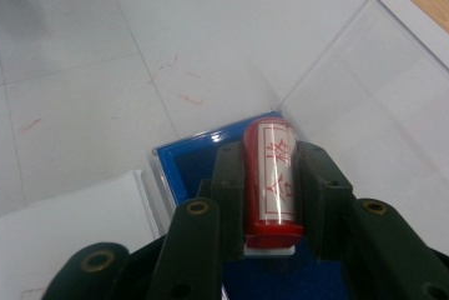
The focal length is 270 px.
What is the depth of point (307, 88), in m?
0.196
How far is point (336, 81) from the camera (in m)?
0.174
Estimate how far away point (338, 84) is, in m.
0.175
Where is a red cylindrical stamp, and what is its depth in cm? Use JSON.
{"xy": [272, 226], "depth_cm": 8.0}
